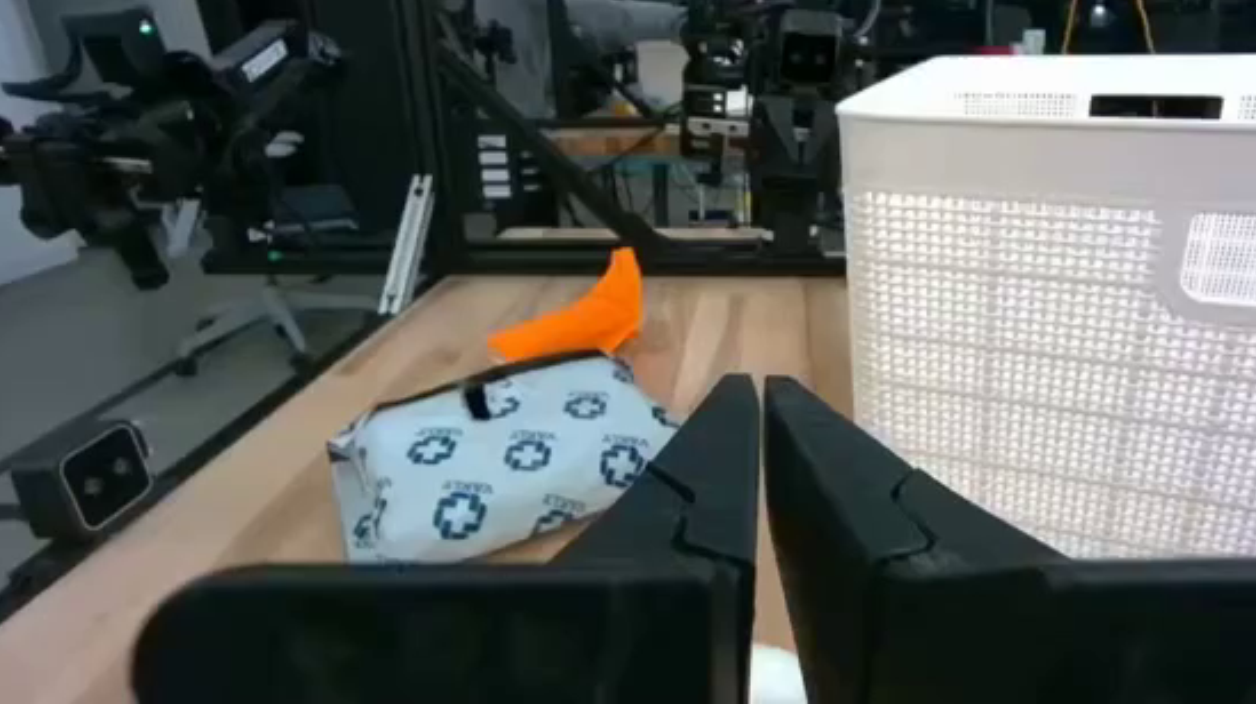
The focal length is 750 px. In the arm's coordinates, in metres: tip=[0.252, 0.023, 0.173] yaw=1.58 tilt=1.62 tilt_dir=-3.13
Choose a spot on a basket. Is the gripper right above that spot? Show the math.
Basket: pixel (1147, 282)
Going straight down, the gripper lands: below the picture
Error right in the picture ≈ 0.111 m
Error up in the picture ≈ 0.099 m
Picture right, in the arm's axes = (cos(yaw), sin(yaw)) = (cos(1.58), sin(1.58)) = (-0.009, 1.000)
Picture up, in the arm's axes = (-sin(yaw), cos(yaw)) = (-1.000, -0.009)
Move = error right × picture right + error up × picture up = 0.111 × (-0.009, 1.000) + 0.099 × (-1.000, -0.009) = (-0.100, 0.110) m
Target = tip + move = (0.252, 0.023) + (-0.100, 0.110) = (0.152, 0.133) m
Distance to move = √((-0.100)² + 0.110²) = 0.149 m
Lined up (within 0.02 m)? 0.149 ≥ 0.02, so no
